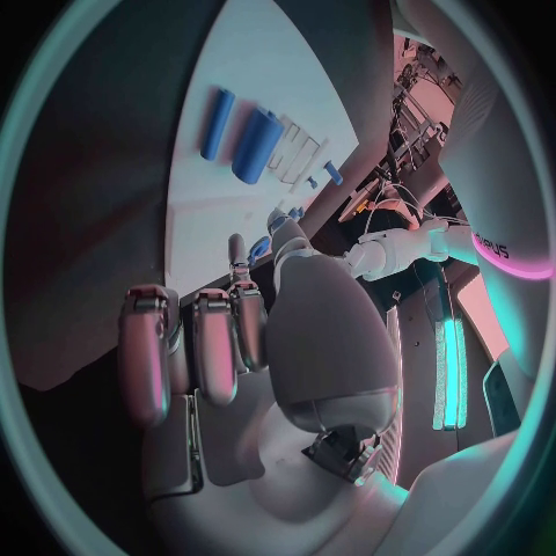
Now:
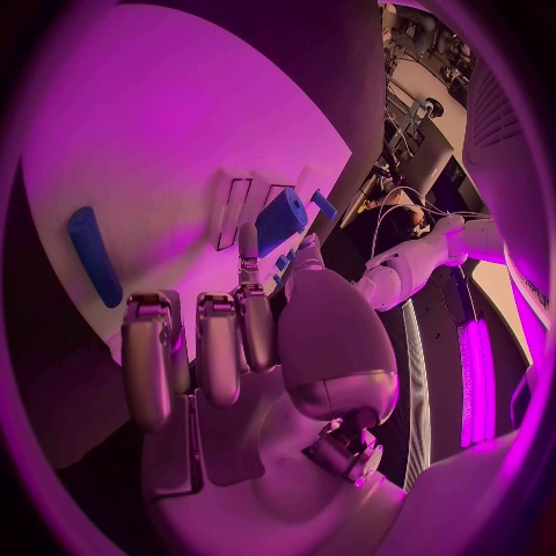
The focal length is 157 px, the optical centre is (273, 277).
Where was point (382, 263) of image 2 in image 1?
[372, 240]
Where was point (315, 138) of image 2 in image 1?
[335, 121]
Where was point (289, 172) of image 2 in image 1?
[315, 137]
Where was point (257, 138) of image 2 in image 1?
[306, 107]
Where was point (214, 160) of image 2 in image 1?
[284, 109]
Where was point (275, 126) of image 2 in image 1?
[316, 104]
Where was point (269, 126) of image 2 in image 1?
[313, 103]
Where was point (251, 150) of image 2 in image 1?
[302, 112]
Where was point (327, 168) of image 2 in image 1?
[339, 147]
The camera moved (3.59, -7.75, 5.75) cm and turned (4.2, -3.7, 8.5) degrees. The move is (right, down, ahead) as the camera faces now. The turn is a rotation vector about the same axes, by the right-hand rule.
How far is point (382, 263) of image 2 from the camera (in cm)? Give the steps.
Same point in image 1: (372, 240)
Lens distortion: too large to triangulate
Estimated depth ~ 33.5 cm
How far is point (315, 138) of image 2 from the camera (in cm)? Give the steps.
Same point in image 1: (335, 121)
Lens distortion: too large to triangulate
Estimated depth ~ 14.0 cm
